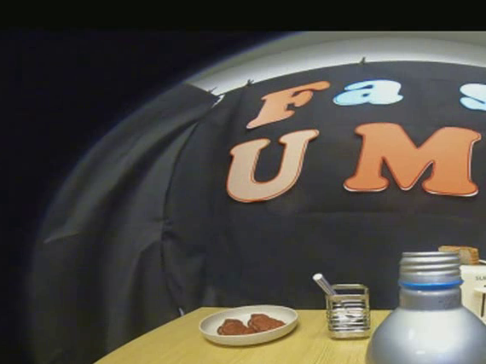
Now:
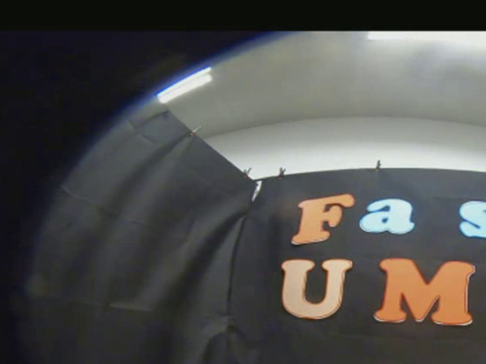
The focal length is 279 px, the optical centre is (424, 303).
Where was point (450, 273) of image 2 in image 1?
[448, 138]
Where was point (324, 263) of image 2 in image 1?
[282, 137]
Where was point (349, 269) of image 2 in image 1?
[313, 139]
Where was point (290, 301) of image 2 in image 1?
[236, 186]
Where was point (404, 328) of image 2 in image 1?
[385, 200]
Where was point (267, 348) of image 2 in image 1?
[210, 248]
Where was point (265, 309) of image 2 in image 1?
[207, 201]
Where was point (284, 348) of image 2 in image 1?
[229, 243]
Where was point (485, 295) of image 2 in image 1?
out of view
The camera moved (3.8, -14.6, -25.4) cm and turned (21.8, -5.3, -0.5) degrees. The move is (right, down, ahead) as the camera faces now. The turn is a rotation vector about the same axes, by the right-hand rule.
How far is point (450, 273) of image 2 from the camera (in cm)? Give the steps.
Same point in image 1: (448, 138)
Lens distortion: too large to triangulate
Depth ~ 105.6 cm
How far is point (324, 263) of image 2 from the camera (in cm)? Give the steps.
Same point in image 1: (282, 137)
Lens distortion: too large to triangulate
Depth ~ 109.1 cm
